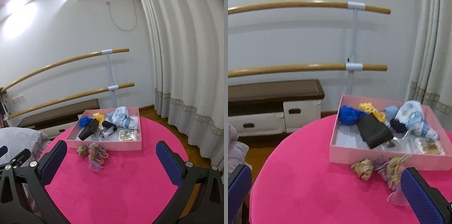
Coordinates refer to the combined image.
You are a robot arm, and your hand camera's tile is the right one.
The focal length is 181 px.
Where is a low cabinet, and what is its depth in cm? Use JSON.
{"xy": [256, 102], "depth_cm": 123.3}
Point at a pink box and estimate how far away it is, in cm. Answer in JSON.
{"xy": [367, 154], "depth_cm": 34.6}
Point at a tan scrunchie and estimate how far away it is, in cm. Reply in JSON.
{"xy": [362, 168], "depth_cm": 32.8}
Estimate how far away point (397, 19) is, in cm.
139.2
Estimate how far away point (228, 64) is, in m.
1.361
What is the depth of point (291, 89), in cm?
136.2
